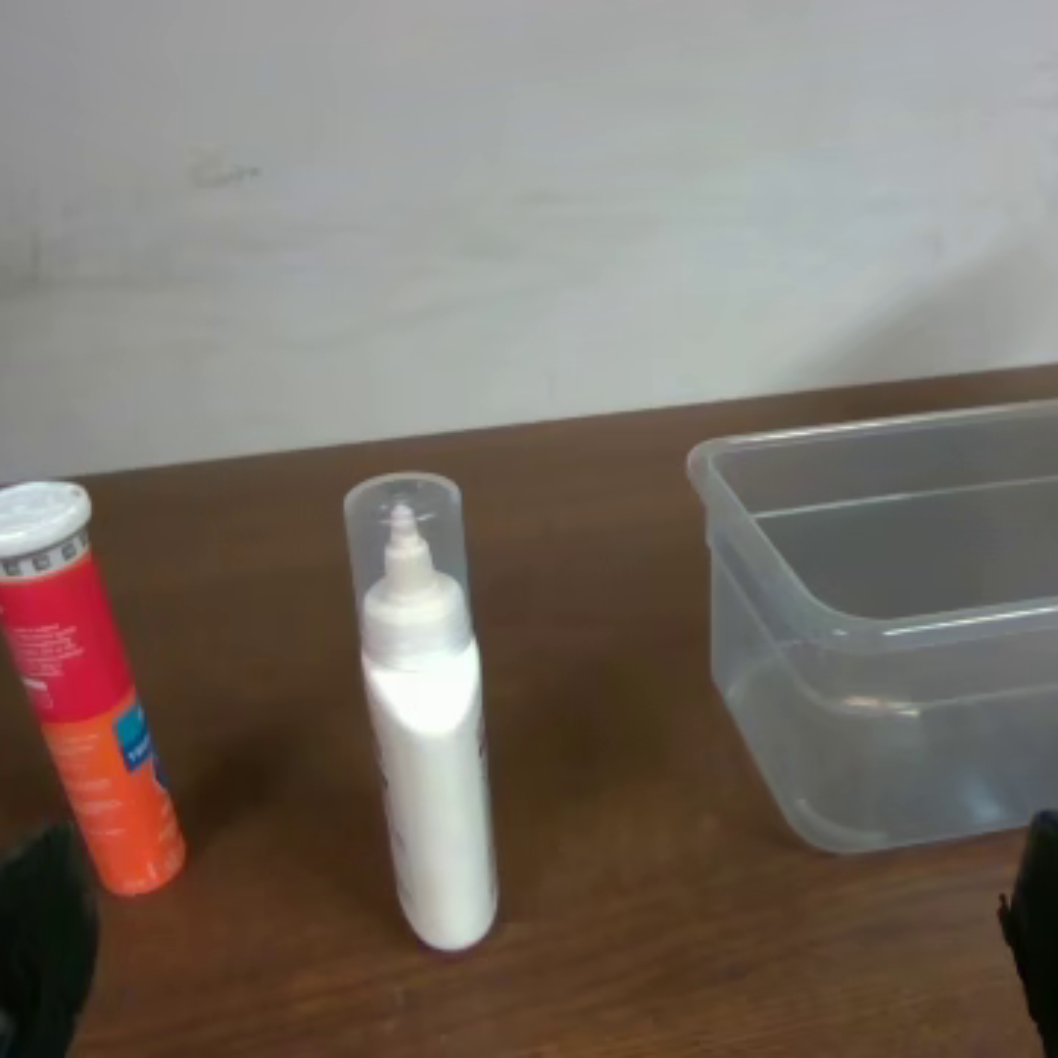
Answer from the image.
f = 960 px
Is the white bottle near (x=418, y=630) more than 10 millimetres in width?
yep

